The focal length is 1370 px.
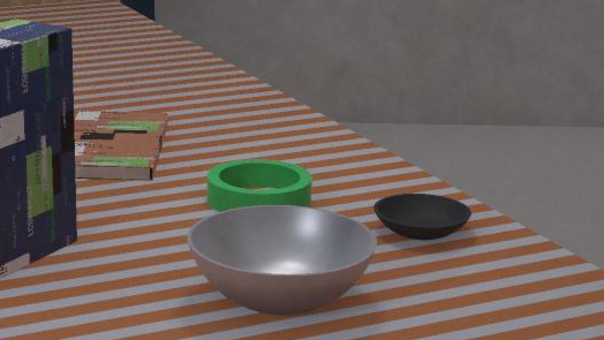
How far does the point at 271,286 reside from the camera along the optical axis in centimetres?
99.3

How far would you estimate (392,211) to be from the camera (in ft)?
4.046

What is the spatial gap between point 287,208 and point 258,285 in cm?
13.9

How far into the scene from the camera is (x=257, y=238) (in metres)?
1.117

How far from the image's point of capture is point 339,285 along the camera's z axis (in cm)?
101.3

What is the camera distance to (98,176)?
1.322 m

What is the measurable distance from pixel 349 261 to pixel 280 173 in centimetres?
23.8

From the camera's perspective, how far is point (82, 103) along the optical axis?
1.567 meters

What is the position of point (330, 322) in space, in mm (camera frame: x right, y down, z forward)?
(21, 115, 1033)

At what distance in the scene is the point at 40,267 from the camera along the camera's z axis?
1.110 metres

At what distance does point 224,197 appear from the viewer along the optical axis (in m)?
1.238

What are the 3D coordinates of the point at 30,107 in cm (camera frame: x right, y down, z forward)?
(-21.6, -5.0, 107.9)

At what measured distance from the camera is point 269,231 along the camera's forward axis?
1.120 meters

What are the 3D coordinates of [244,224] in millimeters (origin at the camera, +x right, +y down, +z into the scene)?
(-46, 44, 1115)
